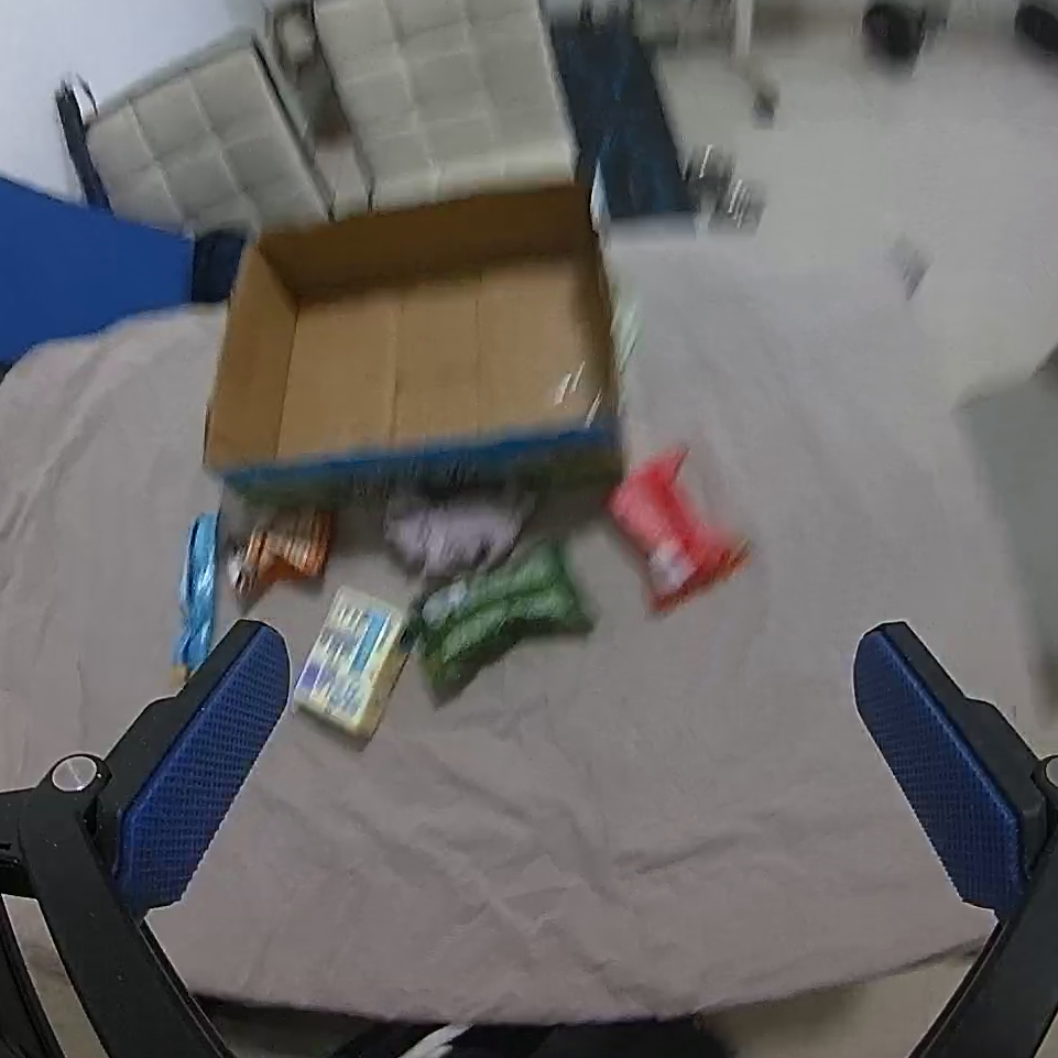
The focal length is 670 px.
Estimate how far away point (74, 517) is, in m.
0.572
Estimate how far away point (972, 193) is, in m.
1.590
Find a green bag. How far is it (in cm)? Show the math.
Position in the image: (498, 603)
Opposite edges: (417, 654), (574, 579)
Span in pixels = √((574 − 417)² + (654 − 579)²) = 174 px
Real span ≈ 13.3 cm
Distance = focal length × real span ÷ span in pixels = 670 × 13.3 ÷ 174 = 51.2 cm
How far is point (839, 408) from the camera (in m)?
0.558
